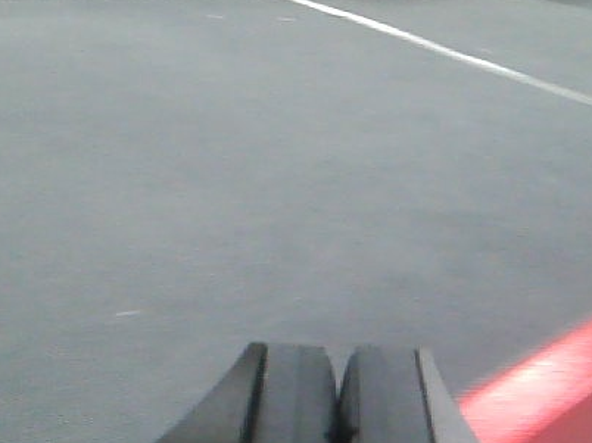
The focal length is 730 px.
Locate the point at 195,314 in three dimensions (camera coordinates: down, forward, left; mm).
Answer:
(47, 370, 51)

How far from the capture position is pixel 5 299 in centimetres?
37.0

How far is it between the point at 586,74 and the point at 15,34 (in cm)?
69.0

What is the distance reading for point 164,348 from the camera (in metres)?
0.342

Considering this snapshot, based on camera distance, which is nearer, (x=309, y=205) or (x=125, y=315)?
(x=125, y=315)

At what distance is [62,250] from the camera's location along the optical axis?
419 mm

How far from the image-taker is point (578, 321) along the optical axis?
0.387m

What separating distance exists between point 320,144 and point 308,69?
0.243 meters

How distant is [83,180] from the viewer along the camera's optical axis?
19.88 inches

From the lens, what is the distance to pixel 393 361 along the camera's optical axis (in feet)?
0.376

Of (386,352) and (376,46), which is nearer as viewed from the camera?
(386,352)

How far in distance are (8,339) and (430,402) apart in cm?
28.1

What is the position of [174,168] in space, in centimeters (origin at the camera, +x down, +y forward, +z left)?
(-3.9, 53.8, 8.9)

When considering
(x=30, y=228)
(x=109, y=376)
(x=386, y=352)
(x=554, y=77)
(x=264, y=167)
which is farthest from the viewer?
(x=554, y=77)

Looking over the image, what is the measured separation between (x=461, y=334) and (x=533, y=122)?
410 mm

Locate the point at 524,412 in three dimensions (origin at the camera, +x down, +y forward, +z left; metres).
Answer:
(0.080, 0.301, -0.096)

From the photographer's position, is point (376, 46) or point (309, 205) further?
point (376, 46)

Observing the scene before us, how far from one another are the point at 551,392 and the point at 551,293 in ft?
0.361

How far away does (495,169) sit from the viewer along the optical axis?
59.0 centimetres

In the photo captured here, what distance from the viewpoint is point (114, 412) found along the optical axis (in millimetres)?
302

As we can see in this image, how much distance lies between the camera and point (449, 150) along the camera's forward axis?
2.040ft

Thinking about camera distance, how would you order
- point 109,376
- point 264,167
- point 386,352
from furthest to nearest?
point 264,167 → point 109,376 → point 386,352

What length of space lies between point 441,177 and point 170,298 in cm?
26.6
